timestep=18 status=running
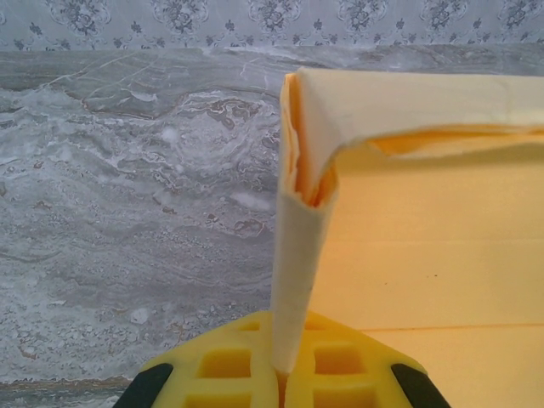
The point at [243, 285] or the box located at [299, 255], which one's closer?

the box located at [299, 255]

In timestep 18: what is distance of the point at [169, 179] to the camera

0.278 metres

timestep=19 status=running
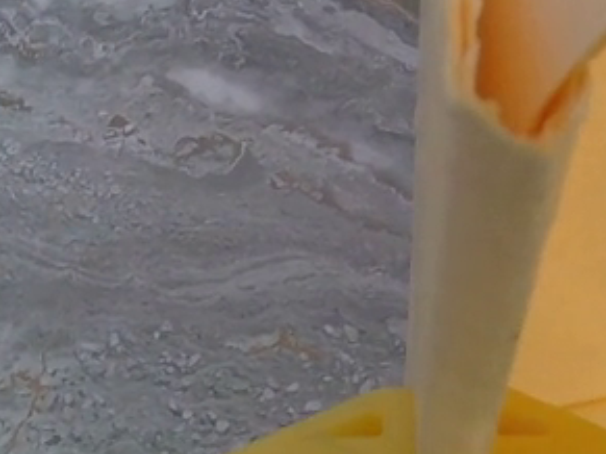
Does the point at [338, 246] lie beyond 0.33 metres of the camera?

no

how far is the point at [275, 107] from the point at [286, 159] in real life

0.021 metres

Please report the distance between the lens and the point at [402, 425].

0.079 metres

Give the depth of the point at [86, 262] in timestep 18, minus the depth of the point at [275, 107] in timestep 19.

-0.054 metres

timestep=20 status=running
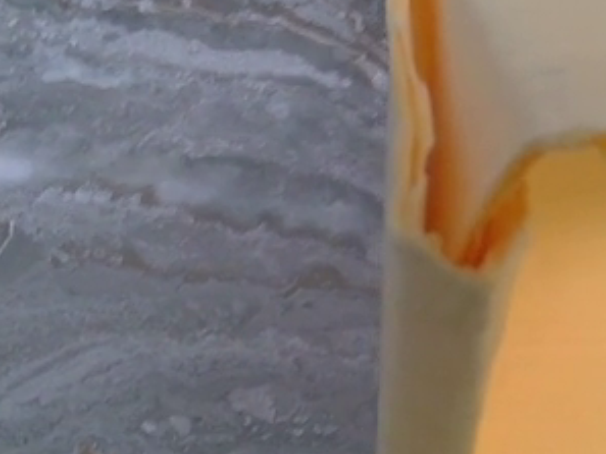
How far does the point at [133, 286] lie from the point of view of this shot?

0.191 metres

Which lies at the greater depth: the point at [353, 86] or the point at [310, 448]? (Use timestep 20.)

the point at [353, 86]

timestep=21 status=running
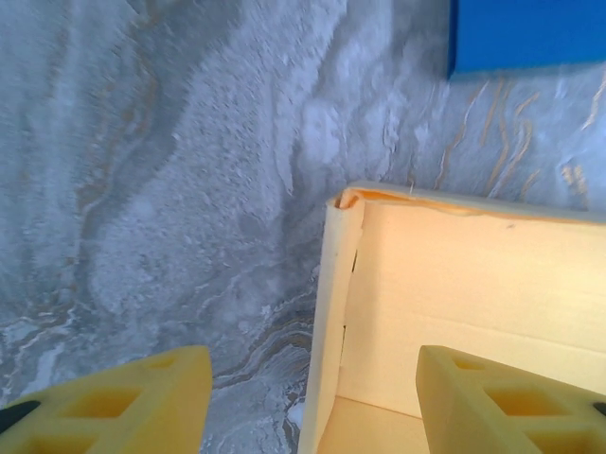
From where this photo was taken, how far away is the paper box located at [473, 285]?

0.142 metres

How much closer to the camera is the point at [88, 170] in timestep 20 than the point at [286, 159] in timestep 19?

0.058 metres

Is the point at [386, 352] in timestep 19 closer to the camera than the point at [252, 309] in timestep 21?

no

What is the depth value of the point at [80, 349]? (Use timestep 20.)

0.182 metres

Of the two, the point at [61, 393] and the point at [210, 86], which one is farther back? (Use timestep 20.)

the point at [210, 86]

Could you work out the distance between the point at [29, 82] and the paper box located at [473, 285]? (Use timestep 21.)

0.221 metres

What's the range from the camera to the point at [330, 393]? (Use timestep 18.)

0.058 metres

